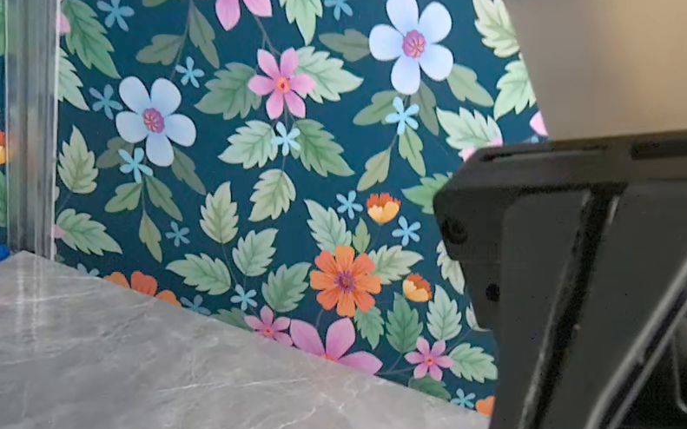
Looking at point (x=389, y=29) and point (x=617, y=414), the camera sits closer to point (x=617, y=414).
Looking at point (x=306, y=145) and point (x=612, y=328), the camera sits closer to point (x=612, y=328).
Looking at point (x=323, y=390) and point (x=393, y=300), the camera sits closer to point (x=323, y=390).
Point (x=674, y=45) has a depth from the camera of 11.2cm.
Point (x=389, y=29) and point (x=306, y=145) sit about 15.0cm from each other.
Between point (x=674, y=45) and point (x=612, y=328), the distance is 5.5cm.
